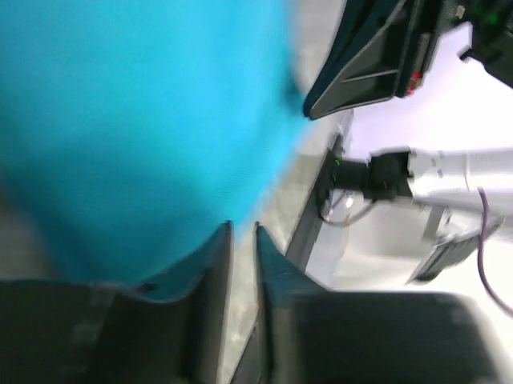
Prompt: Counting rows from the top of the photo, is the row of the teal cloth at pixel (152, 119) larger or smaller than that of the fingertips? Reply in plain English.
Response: The row number is smaller for the teal cloth at pixel (152, 119).

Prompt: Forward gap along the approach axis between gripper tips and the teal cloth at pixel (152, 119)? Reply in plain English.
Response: The teal cloth is 1.5 inches ahead.

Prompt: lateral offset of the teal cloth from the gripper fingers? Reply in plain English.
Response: About 1.7 inches left.

